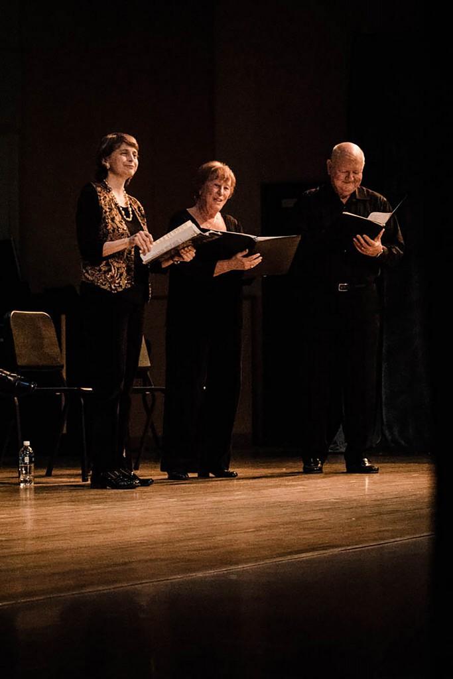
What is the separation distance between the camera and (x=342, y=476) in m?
9.36

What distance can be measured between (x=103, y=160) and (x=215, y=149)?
23.4 feet

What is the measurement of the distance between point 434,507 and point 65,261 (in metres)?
13.8

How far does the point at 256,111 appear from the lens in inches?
590

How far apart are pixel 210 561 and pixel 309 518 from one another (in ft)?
5.58

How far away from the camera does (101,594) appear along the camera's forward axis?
12.0 ft

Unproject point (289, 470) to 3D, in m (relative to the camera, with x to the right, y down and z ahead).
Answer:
(0.31, 0.64, 10.17)

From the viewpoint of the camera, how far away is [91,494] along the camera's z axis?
25.7 ft

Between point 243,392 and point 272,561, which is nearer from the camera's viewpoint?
point 272,561

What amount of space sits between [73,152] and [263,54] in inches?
60.6

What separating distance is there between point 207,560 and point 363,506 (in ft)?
7.65

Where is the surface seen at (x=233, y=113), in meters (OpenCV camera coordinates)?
(0.05, -1.62, 15.03)

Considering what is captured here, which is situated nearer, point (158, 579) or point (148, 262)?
point (158, 579)

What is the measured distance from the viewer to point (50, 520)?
20.5 feet

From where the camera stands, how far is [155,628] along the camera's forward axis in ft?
9.90

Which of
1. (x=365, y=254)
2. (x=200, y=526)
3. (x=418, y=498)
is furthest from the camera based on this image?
(x=365, y=254)

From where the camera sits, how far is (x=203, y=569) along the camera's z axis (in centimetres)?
418

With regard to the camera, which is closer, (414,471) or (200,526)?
(200,526)

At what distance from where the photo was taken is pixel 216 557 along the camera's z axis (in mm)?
4528

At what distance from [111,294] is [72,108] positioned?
7.49 m

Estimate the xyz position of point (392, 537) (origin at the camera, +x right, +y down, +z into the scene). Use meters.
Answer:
(0.40, 0.48, 5.09)

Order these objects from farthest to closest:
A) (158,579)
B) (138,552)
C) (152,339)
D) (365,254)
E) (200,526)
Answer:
(152,339)
(365,254)
(200,526)
(138,552)
(158,579)

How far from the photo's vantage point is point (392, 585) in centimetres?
367
